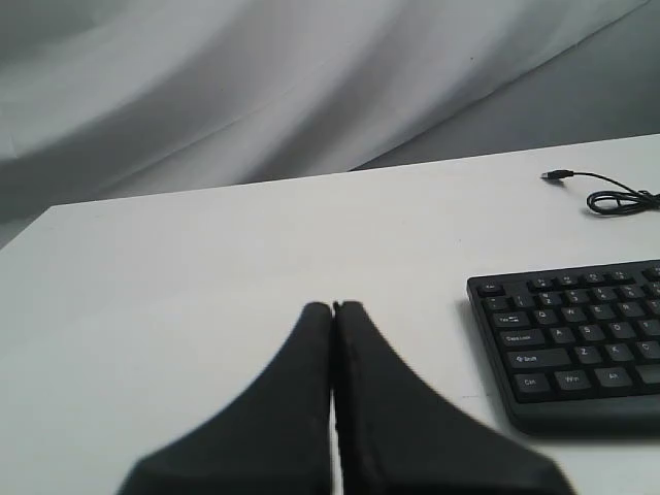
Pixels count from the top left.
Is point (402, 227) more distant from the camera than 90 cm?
No.

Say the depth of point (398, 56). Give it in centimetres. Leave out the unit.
89.6

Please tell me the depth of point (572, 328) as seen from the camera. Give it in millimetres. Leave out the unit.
335

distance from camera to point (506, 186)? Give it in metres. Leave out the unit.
0.578

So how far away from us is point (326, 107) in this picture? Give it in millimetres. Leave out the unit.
928

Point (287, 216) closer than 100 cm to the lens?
Yes.

